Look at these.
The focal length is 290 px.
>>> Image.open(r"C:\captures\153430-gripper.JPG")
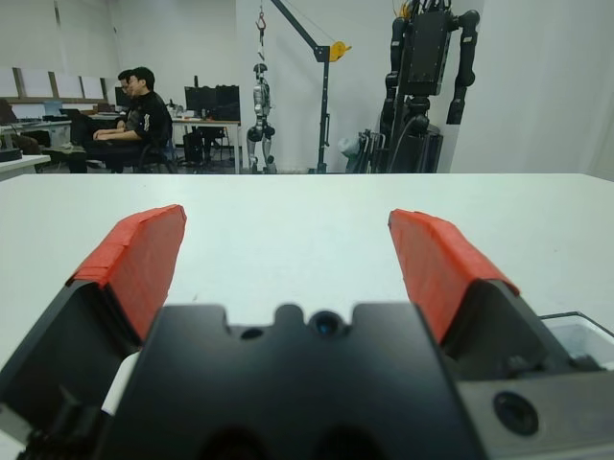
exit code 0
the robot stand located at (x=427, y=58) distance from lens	185 centimeters.
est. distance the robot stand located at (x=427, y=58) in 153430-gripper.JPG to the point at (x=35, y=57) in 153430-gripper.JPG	398 centimeters.
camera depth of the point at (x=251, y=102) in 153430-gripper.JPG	320 centimeters.
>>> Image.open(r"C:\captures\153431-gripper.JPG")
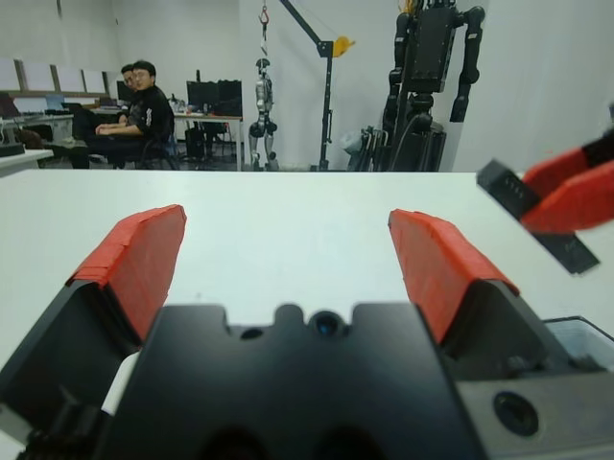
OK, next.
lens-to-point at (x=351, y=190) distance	62 centimeters.
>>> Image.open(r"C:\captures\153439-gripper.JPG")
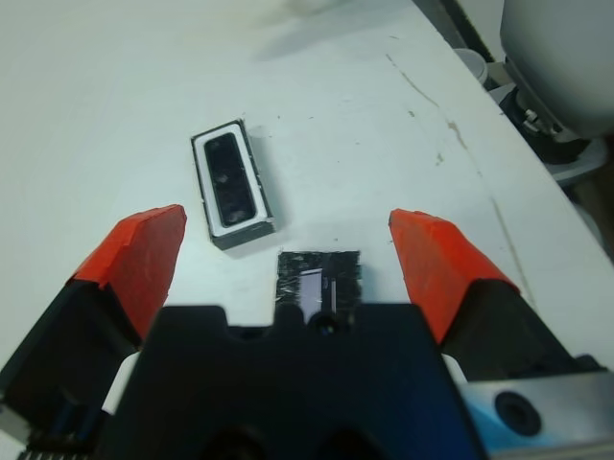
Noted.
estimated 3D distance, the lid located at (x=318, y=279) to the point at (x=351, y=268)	2 centimeters.
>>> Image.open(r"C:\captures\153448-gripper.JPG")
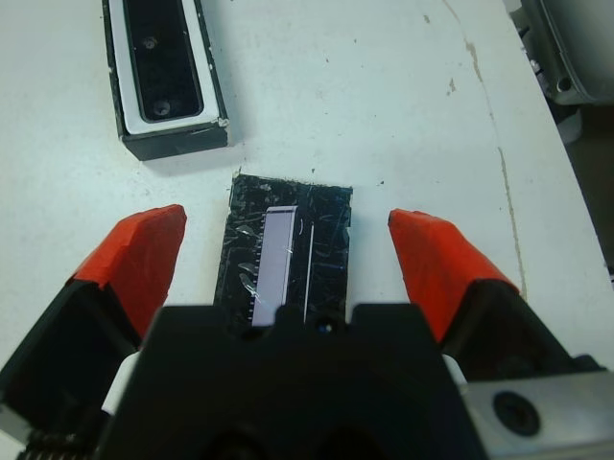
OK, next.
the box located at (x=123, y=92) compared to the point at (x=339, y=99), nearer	The box located at (x=123, y=92).
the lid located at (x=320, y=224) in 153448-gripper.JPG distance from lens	13 centimeters.
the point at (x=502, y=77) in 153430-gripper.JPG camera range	245 centimeters.
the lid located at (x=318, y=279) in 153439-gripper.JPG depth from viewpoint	18 centimeters.
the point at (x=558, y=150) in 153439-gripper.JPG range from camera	27 centimeters.
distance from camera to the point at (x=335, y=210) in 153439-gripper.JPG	23 centimeters.
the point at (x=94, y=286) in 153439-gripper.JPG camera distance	7 centimeters.
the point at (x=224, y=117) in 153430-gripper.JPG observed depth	348 centimeters.
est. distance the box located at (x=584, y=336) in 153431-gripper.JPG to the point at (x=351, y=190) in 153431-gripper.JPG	47 centimeters.
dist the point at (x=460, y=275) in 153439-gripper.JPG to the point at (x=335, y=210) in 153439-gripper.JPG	16 centimeters.
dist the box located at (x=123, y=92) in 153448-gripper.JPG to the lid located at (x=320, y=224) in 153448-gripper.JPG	11 centimeters.
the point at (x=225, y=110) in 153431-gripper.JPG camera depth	347 centimeters.
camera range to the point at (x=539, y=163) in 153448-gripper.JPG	17 centimeters.
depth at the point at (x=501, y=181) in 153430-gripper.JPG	71 centimeters.
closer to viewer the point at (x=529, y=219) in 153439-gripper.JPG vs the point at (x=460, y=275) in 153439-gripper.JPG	The point at (x=460, y=275) in 153439-gripper.JPG.
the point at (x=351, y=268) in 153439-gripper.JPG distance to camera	18 centimeters.
